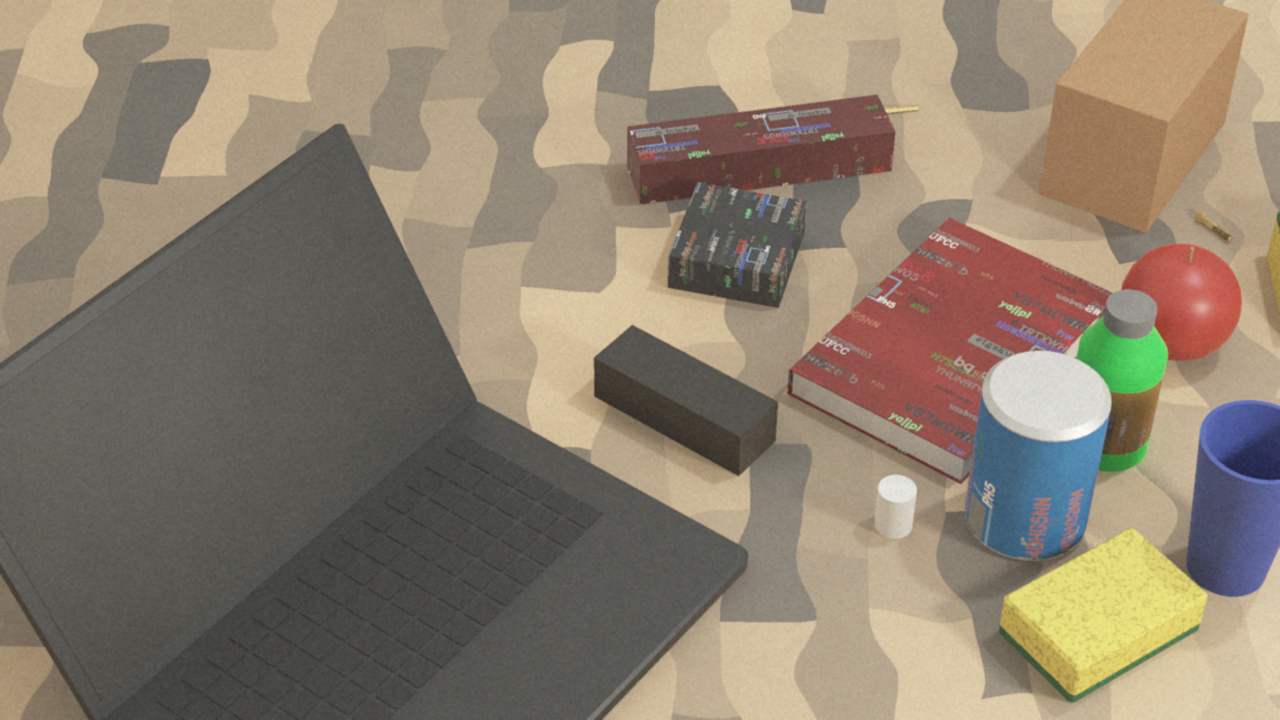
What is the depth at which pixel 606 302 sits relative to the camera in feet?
5.04

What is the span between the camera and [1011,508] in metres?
1.34

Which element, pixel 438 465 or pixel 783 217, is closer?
pixel 438 465

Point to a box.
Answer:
(760, 148)

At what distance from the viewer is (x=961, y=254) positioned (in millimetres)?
1539

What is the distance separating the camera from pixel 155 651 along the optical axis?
1.29 m

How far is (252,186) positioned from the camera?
4.363 feet

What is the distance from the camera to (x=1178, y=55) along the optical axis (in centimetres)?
157.8

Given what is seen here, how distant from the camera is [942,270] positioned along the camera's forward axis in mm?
1527

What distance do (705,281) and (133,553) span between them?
44.6 centimetres

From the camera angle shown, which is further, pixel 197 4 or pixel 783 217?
pixel 197 4

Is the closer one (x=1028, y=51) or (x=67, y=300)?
(x=67, y=300)

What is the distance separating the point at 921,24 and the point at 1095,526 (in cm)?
53.1

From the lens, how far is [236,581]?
1325 mm

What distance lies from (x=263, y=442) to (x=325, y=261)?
116 millimetres

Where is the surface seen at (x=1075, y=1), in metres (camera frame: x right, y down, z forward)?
(0.343, -0.282, 1.798)

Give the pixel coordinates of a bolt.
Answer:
(1212, 226)

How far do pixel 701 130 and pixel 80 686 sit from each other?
608mm

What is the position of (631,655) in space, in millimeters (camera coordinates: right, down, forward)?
(-5, 168, 1300)
